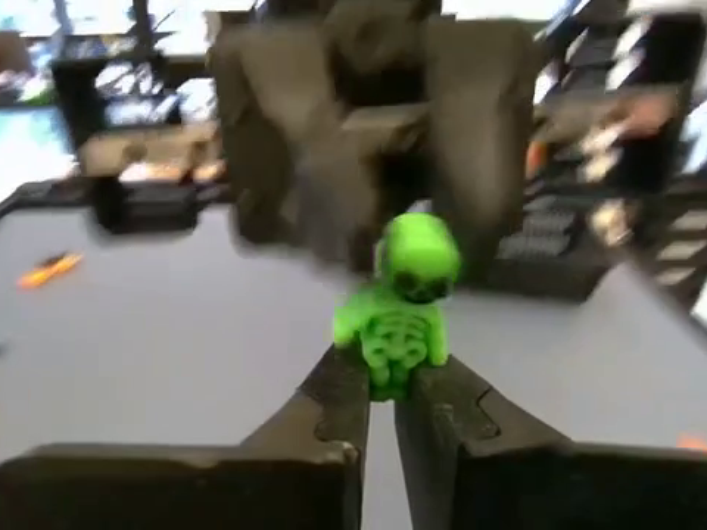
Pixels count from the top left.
Input: Tell me the distance between the camera and the green skeleton at [402, 301]. Answer in centimetres. Roughly is fine. Tell me briefly.
Output: 9 cm or so.
Input: What distance is the spot at pixel [47, 349] from the camera at? Answer in centimetres. Roughly is fine. Tell me briefly.
Output: 37 cm, roughly.
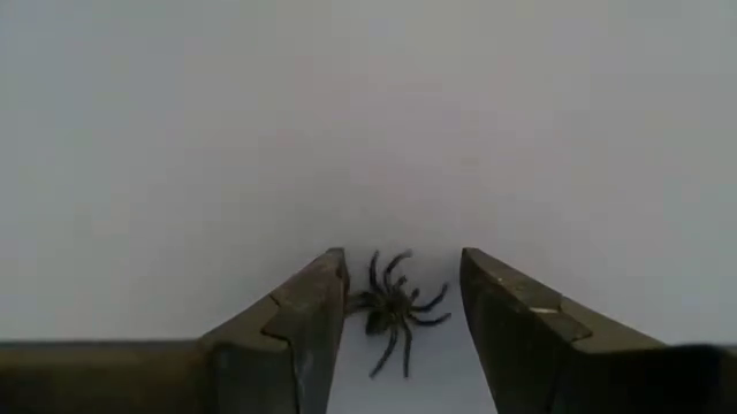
Input: Tell me the distance between the camera and the small black spider at [394, 309]. Answer in centimetres. Roughly is fine. Tell me briefly.
Output: 10 cm or so.
Input: What distance is the spot at pixel [324, 39] from the camera at? Answer in centimetres. Roughly is fine. Tell me briefly.
Output: 11 cm, roughly.
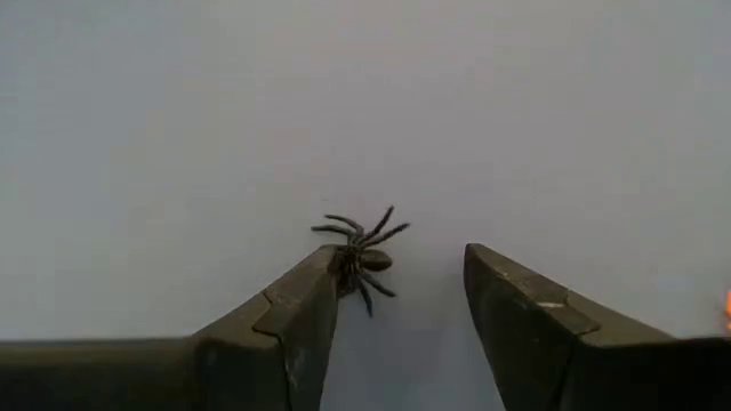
Input: Tell me the distance between the camera and the black spider at [360, 256]. Answer in centimetres. Roughly is fine. Tell me briefly.
Output: 11 cm or so.
Input: What distance is the spot at pixel [536, 290] from the camera at? Answer in centimetres. Roughly is fine. Tell me briefly.
Output: 7 cm, roughly.
